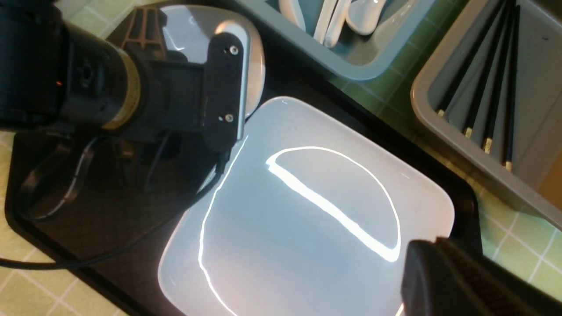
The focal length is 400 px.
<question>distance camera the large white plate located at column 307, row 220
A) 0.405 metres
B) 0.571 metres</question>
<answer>A) 0.405 metres</answer>
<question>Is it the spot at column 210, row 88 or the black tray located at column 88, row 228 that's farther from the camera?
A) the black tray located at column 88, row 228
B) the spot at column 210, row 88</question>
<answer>A) the black tray located at column 88, row 228</answer>
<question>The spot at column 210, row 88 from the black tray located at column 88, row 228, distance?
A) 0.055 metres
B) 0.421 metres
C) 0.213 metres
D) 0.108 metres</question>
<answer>C) 0.213 metres</answer>
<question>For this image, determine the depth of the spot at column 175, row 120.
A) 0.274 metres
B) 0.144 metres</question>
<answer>A) 0.274 metres</answer>
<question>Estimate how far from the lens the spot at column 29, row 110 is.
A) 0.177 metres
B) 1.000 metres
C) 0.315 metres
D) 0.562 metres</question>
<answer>A) 0.177 metres</answer>
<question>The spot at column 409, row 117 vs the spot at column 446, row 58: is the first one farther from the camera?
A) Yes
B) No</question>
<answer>A) Yes</answer>
